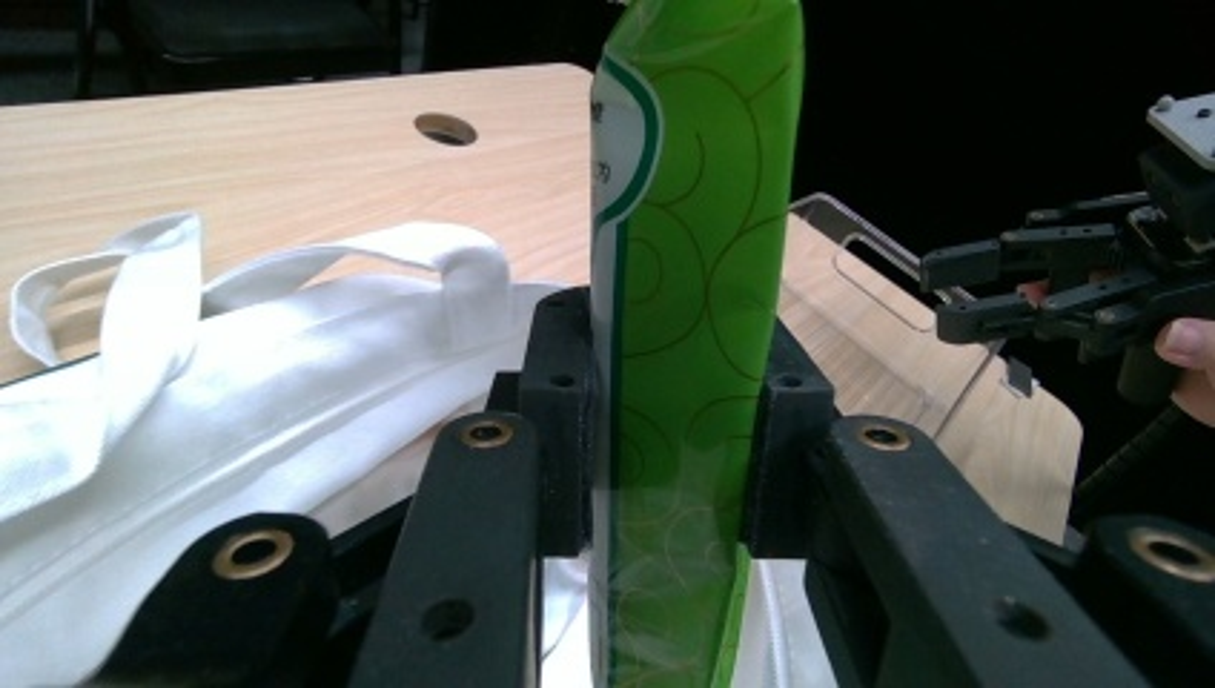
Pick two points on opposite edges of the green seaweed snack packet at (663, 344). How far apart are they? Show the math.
Physical span ≈ 2.2 cm
Opposite edges: (594, 344), (766, 344)
Apparent span = 766 - 594 = 172 px
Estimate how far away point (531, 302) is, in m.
0.227
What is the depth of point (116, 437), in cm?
14.6
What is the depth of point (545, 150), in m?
0.520
